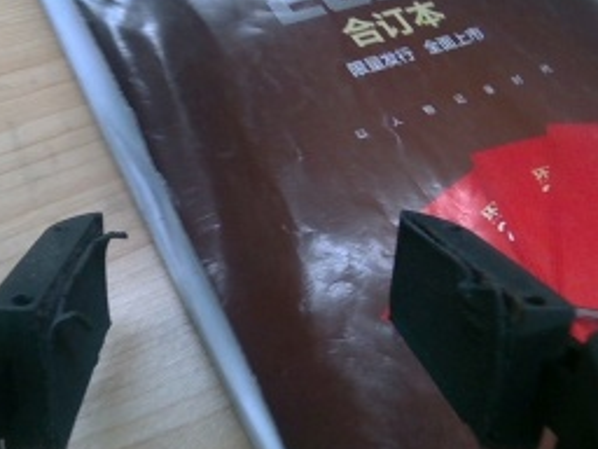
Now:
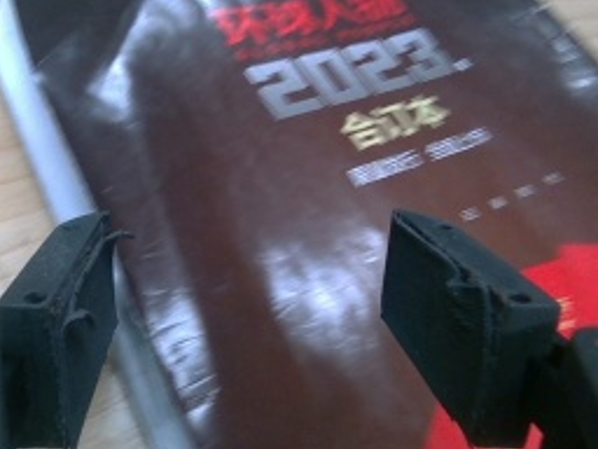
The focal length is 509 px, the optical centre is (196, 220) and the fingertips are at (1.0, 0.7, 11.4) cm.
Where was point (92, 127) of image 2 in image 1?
[122, 38]
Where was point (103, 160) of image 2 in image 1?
[133, 65]
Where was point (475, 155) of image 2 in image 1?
[471, 49]
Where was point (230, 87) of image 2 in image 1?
[239, 0]
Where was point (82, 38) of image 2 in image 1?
out of view
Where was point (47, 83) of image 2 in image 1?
[82, 5]
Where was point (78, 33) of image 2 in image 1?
out of view
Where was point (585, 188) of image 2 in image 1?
[580, 75]
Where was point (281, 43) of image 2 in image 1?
out of view
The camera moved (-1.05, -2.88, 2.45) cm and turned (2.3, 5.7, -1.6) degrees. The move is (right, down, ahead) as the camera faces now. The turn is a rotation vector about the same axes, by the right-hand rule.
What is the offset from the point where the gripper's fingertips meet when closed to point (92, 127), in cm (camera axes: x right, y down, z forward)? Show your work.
In image 1: (122, 38)
Lens distortion: small
Without the rotation = (122, 38) rotated by (-2.3, -5.7, 1.6) degrees = (76, 55)
Disparity in y = 55 - 127 = -72 px
Pixels from centre = 55 - 220 = -165 px
Depth = (focal length * move down - pixels from centre * move ahead) / disparity = (509 * (-2.88) - (-165) * 2.45) / (-72) = (-1465.92 - (-404.25)) / (-72) = -1061.67 / (-72) = 14.7 cm
Right of the camera = (x - centre x) * depth / focal length = (92 - 196) * 14.7 / 509 = -3.0 cm
Down from the camera = (y - centre y) * depth / focal length = (127 - 220) * 14.7 / 509 = -2.7 cm
From the fingertips = (right, down, depth) - fingertips = (-3.0, -2.7, 14.7) - (1.0, 0.7, 11.4) = (-4.0, -3.4, 3.3) cm
Between the fingers? no
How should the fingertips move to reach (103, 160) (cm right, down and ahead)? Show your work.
In image 1: (133, 65)
Lens distortion: small
Without the rotation = (133, 65) rotated by (-2.3, -5.7, 1.6) degrees = (86, 82)
Disparity in y = 82 - 160 = -78 px
Pixels from centre = 82 - 220 = -138 px
Depth = (focal length * move down - pixels from centre * move ahead) / disparity = (509 * (-2.88) - (-138) * 2.45) / (-78) = (-1465.92 - (-338.1)) / (-78) = -1127.82 / (-78) = 14.5 cm
Right of the camera = (x - centre x) * depth / focal length = (103 - 196) * 14.5 / 509 = -2.6 cm
Down from the camera = (y - centre y) * depth / focal length = (160 - 220) * 14.5 / 509 = -1.7 cm
From the fingertips = (right, down, depth) - fingertips = (-2.6, -1.7, 14.5) - (1.0, 0.7, 11.4) = (-3.6, -2.4, 3.1) cm
Between the fingers? no
